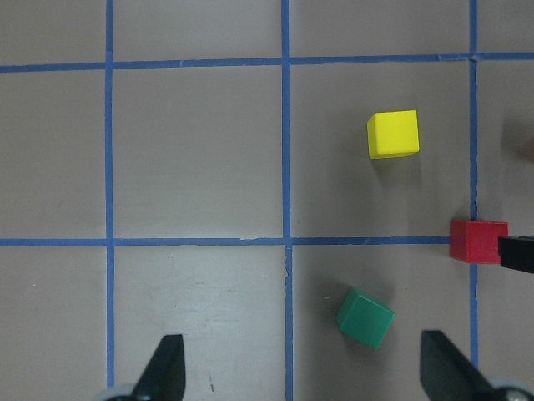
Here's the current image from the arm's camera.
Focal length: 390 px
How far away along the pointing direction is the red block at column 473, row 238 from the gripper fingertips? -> 0.292 meters
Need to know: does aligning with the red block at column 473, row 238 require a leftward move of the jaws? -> No
